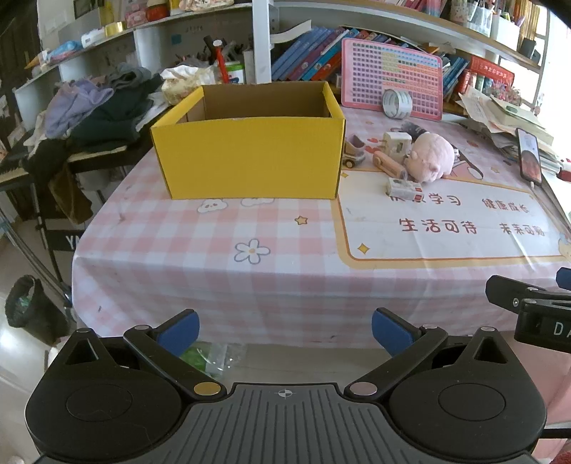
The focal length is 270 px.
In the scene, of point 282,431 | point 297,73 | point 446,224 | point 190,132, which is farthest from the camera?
point 297,73

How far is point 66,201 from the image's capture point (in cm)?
54.4

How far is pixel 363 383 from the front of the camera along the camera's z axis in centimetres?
6.1

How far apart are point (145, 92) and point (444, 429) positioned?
31.48 inches

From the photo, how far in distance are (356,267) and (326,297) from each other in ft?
0.15

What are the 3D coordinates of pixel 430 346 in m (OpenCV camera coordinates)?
(0.048, 0.033, 0.076)

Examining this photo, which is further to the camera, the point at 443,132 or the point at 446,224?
the point at 443,132

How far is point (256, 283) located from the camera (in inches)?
11.35

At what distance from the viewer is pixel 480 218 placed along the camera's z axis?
1.133 ft

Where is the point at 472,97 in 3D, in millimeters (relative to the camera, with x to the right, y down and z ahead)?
(603, -482, 607)

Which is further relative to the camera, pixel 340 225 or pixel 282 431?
pixel 340 225

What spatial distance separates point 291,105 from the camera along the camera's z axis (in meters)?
0.45

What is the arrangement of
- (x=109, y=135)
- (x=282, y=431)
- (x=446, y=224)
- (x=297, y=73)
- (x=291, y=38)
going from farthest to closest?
1. (x=297, y=73)
2. (x=291, y=38)
3. (x=109, y=135)
4. (x=446, y=224)
5. (x=282, y=431)

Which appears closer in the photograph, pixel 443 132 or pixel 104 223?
pixel 104 223

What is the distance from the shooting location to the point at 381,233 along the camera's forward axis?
0.32m

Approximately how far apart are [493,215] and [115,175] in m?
1.29

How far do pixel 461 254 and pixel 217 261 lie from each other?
0.31 metres

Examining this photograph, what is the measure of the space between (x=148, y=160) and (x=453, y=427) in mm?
568

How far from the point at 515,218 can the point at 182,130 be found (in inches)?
21.82

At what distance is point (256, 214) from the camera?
34.3cm

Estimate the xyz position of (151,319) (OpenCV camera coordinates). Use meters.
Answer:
(-0.207, 0.111, 0.359)

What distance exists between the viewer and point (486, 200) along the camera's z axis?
1.254ft

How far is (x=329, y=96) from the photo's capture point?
1.190 ft
